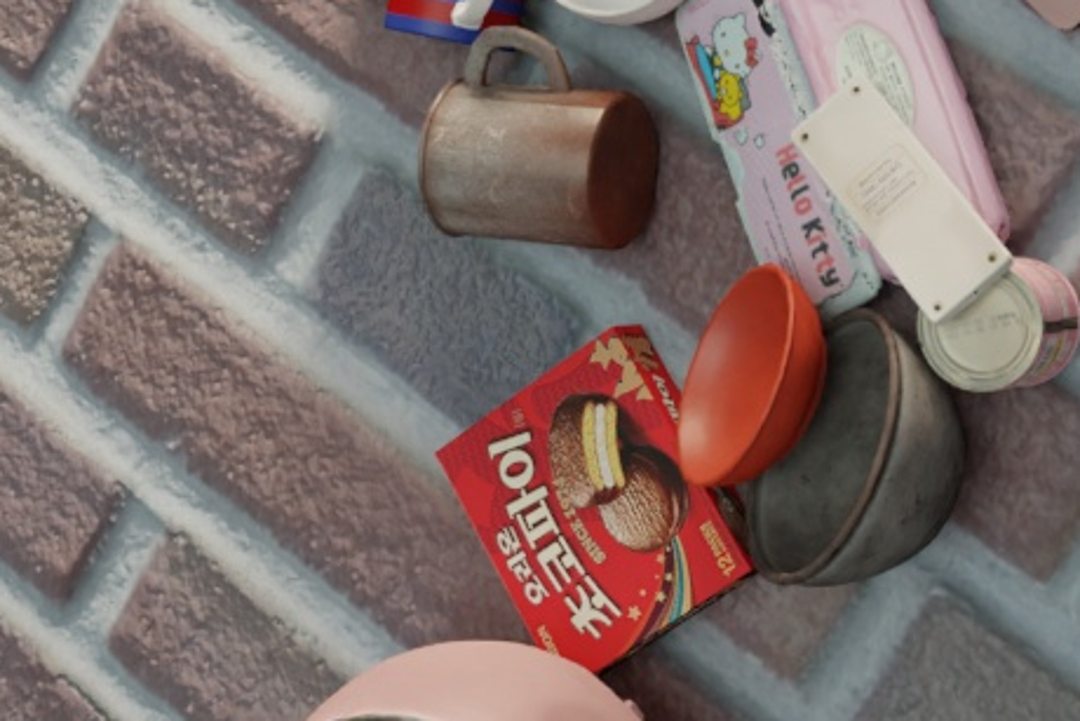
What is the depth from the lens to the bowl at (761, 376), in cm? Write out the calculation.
Edge pixels: (784, 267), (698, 487)
Physical size across the line of sight ~ 12.3 cm
Size in pixels = sqrt((784 - 698)**2 + (487 - 267)**2) = 236 px
Focal length ~ 2150 px
Depth = focal length * physical size / size in pixels = 2150 * 12.3 / 236 = 112.1 cm
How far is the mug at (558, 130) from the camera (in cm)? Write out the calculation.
Edge pixels: (421, 139), (660, 139)
Physical size across the line of sight ~ 13.1 cm
Size in pixels = 660 - 421 = 239 px
Depth = focal length * physical size / size in pixels = 2150 * 13.1 / 239 = 117.8 cm
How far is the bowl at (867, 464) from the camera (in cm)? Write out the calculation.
Edge pixels: (852, 310), (852, 584)
Physical size across the line of sight ~ 14.0 cm
Size in pixels = 584 - 310 = 274 px
Depth = focal length * physical size / size in pixels = 2150 * 14.0 / 274 = 109.9 cm
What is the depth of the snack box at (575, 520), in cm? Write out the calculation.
Edge pixels: (533, 380), (666, 631)
Physical size across the line of sight ~ 15.7 cm
Size in pixels = sqrt((666 - 533)**2 + (631 - 380)**2) = 284 px
Depth = focal length * physical size / size in pixels = 2150 * 15.7 / 284 = 118.9 cm
